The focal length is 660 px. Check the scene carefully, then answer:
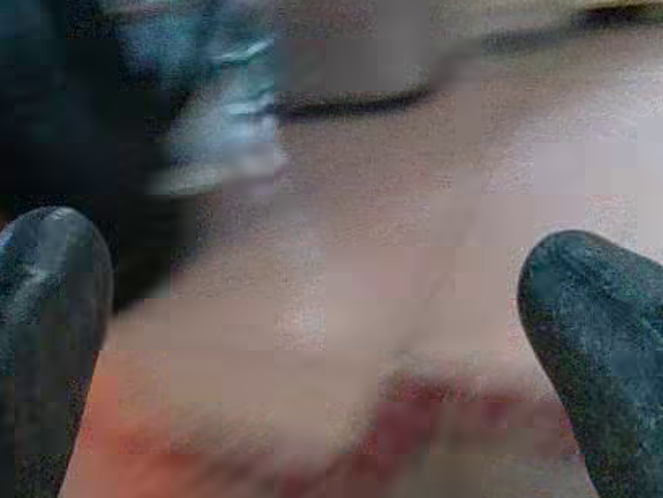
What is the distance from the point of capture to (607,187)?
30.6cm

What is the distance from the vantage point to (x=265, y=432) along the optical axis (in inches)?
8.42

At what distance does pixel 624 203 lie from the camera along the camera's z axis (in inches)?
11.45

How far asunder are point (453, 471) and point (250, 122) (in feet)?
1.052

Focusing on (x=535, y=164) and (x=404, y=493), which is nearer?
(x=404, y=493)

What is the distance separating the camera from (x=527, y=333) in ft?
0.346

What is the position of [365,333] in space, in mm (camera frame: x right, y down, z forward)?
(12, 31, 247)

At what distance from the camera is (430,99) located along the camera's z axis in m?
0.447

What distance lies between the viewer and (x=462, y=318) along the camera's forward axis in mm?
245

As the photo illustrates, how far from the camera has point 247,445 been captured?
210 millimetres

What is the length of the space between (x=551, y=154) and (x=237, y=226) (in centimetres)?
16.7

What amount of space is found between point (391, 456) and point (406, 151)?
0.216 m

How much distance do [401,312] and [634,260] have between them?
0.167m

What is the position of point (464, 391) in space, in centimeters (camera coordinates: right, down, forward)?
(4.3, 4.6, 21.9)

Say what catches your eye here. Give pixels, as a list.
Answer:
- jar (347, 12)

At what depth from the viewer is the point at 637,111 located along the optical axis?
0.370 metres

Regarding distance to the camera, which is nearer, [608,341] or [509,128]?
[608,341]

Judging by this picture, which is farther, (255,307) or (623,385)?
(255,307)
